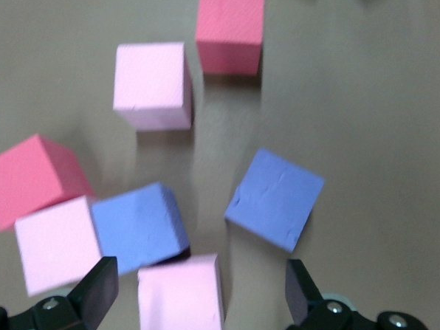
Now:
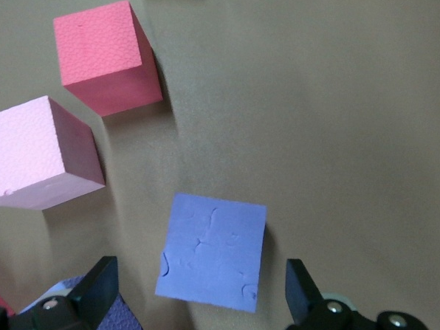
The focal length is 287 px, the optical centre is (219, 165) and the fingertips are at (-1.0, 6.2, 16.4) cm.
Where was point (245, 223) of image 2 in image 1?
[306, 186]
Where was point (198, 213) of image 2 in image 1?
[273, 168]
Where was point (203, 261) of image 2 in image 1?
[266, 203]
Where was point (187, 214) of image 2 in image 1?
[265, 166]
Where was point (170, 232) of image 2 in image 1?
[247, 175]
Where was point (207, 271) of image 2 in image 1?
[267, 212]
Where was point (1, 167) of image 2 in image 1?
[136, 86]
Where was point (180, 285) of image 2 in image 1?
[244, 215]
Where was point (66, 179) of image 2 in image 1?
[177, 112]
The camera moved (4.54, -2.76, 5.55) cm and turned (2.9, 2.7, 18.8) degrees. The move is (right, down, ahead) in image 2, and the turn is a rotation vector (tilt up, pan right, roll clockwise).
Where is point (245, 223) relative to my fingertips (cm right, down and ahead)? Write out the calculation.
Same point in image 1: (306, 186)
Lens distortion: small
With the camera's turn undone = (306, 186) rotated by (-2.9, -2.7, -18.8) degrees = (296, 173)
Parallax in x = 296 - 245 = 51 px
Pixels from centre = 296 - 219 = 77 px
Depth = (focal length * move right - pixels from centre * move ahead) / parallax = (287 * 4.54 - 77 * 5.55) / 51 = (1302.98 - 427.35) / 51 = 875.63 / 51 = 17.2 cm
Right of the camera = (x - centre x) * depth / focal length = (245 - 219) * 17.2 / 287 = 1.6 cm
Down from the camera = (y - centre y) * depth / focal length = (223 - 165) * 17.2 / 287 = 3.5 cm
From the fingertips = (right, down, depth) - fingertips = (1.6, 3.5, 17.2) - (-1.0, 6.2, 16.4) = (2.6, -2.7, 0.8) cm
Between the fingers? no
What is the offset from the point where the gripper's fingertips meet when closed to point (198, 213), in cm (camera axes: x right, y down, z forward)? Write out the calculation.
Same point in image 1: (273, 168)
Lens distortion: small
With the camera's turn undone = (273, 168) rotated by (-2.9, -2.7, -18.8) degrees = (260, 167)
Parallax in x = 260 - 198 = 62 px
Pixels from centre = 260 - 219 = 41 px
Depth = (focal length * move right - pixels from centre * move ahead) / parallax = (287 * 4.54 - 41 * 5.55) / 62 = (1302.98 - 227.55) / 62 = 1075.43 / 62 = 17.3 cm
Right of the camera = (x - centre x) * depth / focal length = (198 - 219) * 17.3 / 287 = -1.3 cm
Down from the camera = (y - centre y) * depth / focal length = (213 - 165) * 17.3 / 287 = 2.9 cm
From the fingertips = (right, down, depth) - fingertips = (-1.3, 2.9, 17.3) - (-1.0, 6.2, 16.4) = (-0.3, -3.3, 0.9) cm
Between the fingers? no
